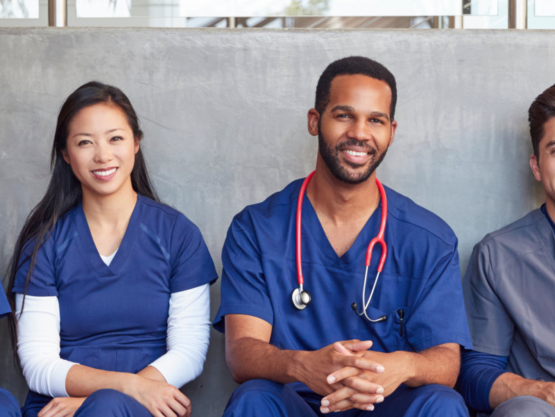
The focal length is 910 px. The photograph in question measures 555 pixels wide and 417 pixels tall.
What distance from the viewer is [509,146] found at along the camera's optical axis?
2.91 metres

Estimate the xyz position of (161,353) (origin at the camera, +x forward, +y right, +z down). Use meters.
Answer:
(2.46, -0.31, 0.39)

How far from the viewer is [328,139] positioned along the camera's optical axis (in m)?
2.34

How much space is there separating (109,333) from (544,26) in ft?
5.66

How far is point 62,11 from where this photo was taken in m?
2.99

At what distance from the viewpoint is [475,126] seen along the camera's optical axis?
2907mm

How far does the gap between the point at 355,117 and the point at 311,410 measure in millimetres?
736

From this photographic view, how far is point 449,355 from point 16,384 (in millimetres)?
1370

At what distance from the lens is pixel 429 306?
90.1 inches

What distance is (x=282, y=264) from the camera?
93.1 inches

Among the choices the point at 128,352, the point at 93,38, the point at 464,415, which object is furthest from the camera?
the point at 93,38

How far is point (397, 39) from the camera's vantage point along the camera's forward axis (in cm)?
289

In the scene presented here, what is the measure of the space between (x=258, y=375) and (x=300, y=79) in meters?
1.07

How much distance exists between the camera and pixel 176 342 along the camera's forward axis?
239 cm

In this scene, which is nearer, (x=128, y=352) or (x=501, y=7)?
(x=128, y=352)

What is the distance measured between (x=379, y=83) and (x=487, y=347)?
75 centimetres

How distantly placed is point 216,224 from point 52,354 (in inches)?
29.8

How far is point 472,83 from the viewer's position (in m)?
2.90

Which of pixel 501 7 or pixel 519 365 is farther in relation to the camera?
pixel 501 7

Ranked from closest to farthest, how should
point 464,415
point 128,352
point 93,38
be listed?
point 464,415 < point 128,352 < point 93,38

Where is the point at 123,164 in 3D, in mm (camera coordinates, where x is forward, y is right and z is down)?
(2437, -414, -118)

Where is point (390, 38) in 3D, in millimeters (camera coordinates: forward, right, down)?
(2893, 353, -533)

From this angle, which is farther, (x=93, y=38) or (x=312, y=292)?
(x=93, y=38)
